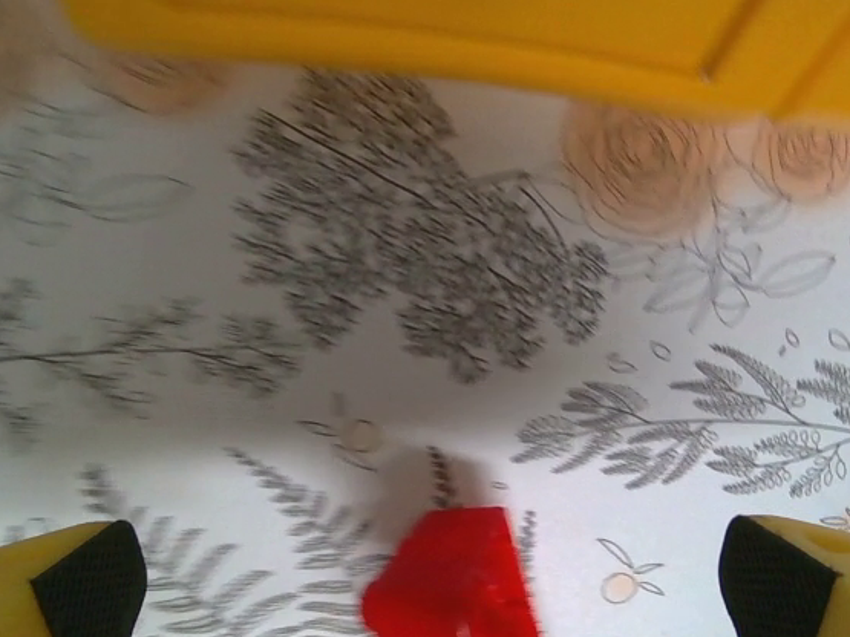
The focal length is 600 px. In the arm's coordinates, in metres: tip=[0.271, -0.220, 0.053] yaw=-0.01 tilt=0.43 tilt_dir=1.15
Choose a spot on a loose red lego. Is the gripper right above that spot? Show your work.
Loose red lego: pixel (458, 611)
Spot straight below the gripper: (396, 473)
Error right in the image ≈ 0.007 m
Error up in the image ≈ -0.017 m
Image right, in the arm's axes = (cos(yaw), sin(yaw)) = (cos(-0.01), sin(-0.01)) = (1.000, -0.010)
Image up, in the arm's axes = (-sin(yaw), cos(yaw)) = (0.010, 1.000)
Move = error right * image right + error up * image up = 0.007 * (1.000, -0.010) + (-0.017) * (0.010, 1.000) = (0.007, -0.017) m
Target = tip + move = (0.271, -0.220) + (0.007, -0.017) = (0.278, -0.237) m
Length of the move = sqrt(0.007^2 + (-0.017)^2) = 0.018 m
Lined up (within 0.02 m)? 0.018 < 0.02, so yes
